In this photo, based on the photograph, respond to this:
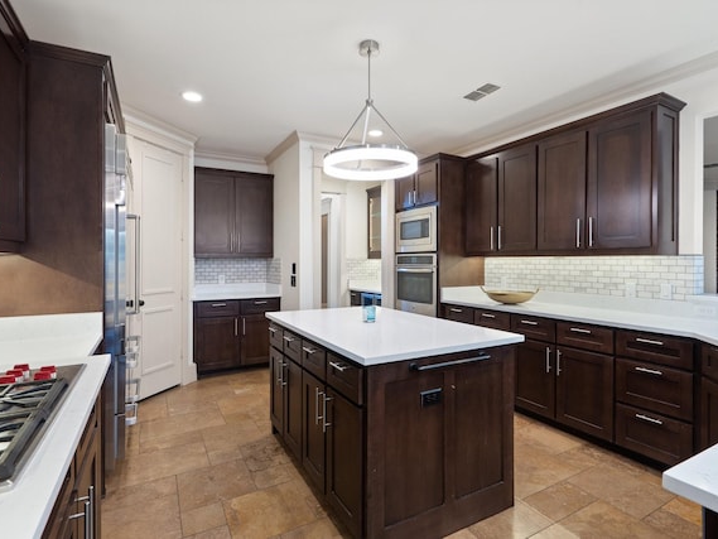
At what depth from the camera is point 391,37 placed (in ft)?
7.98

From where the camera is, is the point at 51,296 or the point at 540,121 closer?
the point at 51,296

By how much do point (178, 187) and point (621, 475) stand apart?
4461 mm

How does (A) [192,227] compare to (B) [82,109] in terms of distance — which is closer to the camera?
(B) [82,109]

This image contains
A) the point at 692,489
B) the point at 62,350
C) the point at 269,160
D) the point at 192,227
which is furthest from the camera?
the point at 269,160

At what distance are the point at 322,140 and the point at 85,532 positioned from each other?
3.85 metres

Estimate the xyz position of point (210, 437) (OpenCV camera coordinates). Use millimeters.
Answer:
(-1108, 1251, 2970)

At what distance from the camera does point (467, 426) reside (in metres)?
1.90

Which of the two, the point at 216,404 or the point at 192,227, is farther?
the point at 192,227

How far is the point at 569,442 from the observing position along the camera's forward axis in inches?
111

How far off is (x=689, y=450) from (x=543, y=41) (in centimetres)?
262

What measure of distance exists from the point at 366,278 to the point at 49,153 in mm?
4690

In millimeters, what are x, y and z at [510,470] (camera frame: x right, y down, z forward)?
(789, 1044, 2038)

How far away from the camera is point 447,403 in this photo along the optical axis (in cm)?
184

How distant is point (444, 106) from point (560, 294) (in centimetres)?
206

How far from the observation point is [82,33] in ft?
7.98

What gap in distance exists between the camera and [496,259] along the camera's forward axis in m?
4.42

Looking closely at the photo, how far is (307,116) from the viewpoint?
12.3ft

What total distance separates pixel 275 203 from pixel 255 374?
83.3 inches

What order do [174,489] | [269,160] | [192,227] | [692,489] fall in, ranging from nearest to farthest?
1. [692,489]
2. [174,489]
3. [192,227]
4. [269,160]

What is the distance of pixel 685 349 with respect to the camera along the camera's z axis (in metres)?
2.29

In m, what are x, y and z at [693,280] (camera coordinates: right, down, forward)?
(2.40, 0.08, 2.78)

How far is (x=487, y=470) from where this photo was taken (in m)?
1.97
